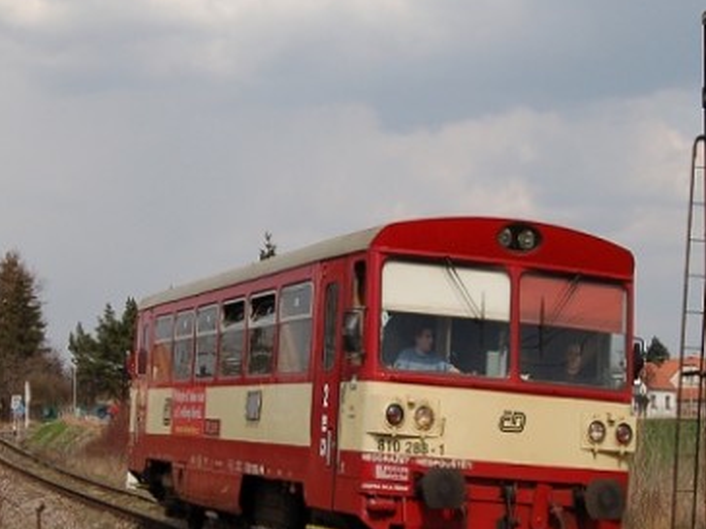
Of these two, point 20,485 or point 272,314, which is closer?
point 272,314

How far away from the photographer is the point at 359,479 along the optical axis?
35.7 ft

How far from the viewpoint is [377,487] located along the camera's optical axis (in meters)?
10.8

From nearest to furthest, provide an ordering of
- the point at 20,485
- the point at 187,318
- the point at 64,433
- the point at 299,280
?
1. the point at 299,280
2. the point at 187,318
3. the point at 20,485
4. the point at 64,433

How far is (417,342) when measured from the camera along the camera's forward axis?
36.9 feet

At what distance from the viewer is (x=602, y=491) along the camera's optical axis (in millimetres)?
11268

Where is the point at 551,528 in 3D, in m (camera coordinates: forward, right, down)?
(11.36, 1.56, 2.07)

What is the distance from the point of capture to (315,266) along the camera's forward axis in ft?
40.9

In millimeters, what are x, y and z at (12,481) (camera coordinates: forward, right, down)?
(28756, -6802, 4341)

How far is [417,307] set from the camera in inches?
446

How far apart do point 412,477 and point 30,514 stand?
38.4 ft

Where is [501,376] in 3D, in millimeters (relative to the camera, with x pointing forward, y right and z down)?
(11380, 1163, 883)

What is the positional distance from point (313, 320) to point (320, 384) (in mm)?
672

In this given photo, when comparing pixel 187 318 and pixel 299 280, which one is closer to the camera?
pixel 299 280

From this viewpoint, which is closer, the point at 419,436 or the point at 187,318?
the point at 419,436

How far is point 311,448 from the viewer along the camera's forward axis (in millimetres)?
12065

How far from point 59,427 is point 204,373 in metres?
41.3

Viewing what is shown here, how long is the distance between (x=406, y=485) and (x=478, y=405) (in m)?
0.87

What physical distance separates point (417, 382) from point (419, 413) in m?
0.24

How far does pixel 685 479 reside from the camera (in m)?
15.4

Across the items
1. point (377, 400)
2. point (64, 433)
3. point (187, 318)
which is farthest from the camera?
point (64, 433)

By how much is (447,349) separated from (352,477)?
4.11ft

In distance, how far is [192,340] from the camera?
1640cm
